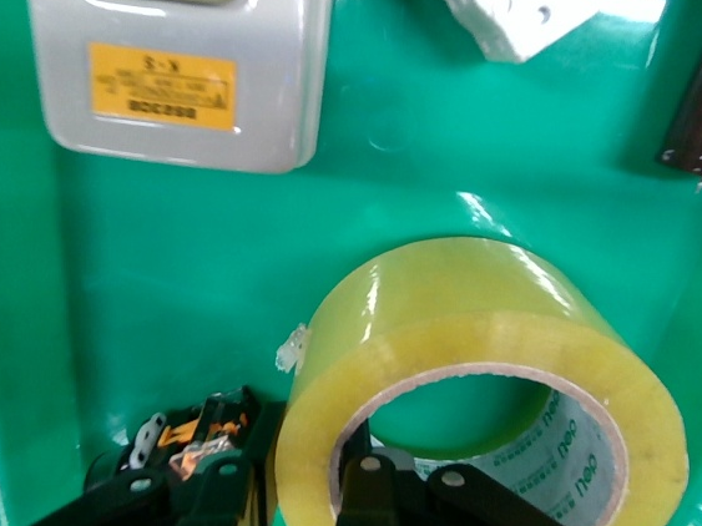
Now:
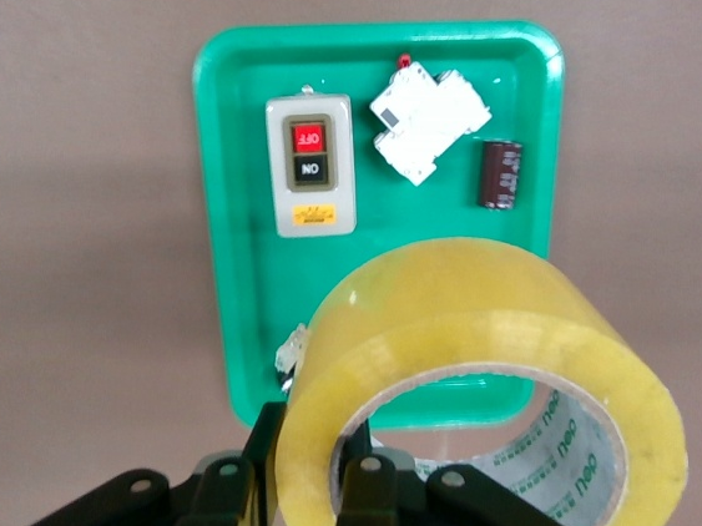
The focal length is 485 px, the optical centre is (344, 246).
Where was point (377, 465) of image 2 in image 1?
on the gripper
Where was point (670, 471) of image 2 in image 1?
moved
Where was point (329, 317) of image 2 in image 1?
moved
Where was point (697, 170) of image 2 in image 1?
out of view
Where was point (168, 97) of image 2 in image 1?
out of view
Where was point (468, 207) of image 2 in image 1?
[623, 168]
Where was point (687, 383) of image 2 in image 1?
out of view
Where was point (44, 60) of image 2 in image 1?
out of view
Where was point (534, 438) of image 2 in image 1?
moved
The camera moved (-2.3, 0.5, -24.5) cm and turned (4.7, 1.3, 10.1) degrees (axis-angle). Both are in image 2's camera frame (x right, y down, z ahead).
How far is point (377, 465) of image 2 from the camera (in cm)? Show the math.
In image 1: it moves with the camera, so can't triangulate
Depth by eye ≈ 11.7 cm
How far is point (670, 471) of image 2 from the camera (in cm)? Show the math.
In image 1: it moved, so can't triangulate
Depth by eye ≈ 12.5 cm
